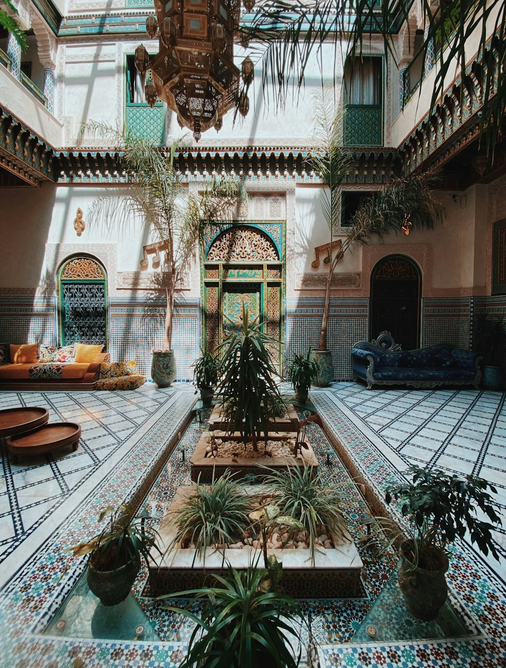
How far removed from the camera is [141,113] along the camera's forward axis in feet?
19.7

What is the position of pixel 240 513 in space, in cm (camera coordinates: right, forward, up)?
(-7, 179, -95)

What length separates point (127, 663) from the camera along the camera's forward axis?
1.18 metres

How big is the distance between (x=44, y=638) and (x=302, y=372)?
3477 mm

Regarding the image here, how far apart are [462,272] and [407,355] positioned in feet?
6.01

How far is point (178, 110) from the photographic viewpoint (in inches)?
115

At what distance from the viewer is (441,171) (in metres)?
5.60

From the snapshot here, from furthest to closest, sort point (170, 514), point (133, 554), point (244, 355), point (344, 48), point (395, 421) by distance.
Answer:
point (344, 48) > point (395, 421) > point (244, 355) > point (170, 514) > point (133, 554)

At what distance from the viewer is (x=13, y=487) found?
231 centimetres

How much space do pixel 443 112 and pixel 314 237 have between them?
242 centimetres

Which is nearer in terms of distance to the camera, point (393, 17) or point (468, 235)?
point (393, 17)

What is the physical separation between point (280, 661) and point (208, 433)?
2.27 meters

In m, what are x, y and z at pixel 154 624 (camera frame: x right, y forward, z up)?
(-0.39, 1.35, -1.17)

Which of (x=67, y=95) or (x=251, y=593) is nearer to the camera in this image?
(x=251, y=593)

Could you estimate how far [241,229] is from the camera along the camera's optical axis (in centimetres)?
614

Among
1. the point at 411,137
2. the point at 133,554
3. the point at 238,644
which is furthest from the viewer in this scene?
the point at 411,137

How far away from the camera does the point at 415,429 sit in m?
3.41

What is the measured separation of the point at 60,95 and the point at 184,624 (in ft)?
25.9

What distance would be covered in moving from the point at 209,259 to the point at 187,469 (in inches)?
166

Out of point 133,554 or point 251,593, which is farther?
point 133,554

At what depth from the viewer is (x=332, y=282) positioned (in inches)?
238

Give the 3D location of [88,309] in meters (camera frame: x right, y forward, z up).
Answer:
(-3.02, 6.20, 0.45)

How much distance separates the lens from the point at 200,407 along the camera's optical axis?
441cm
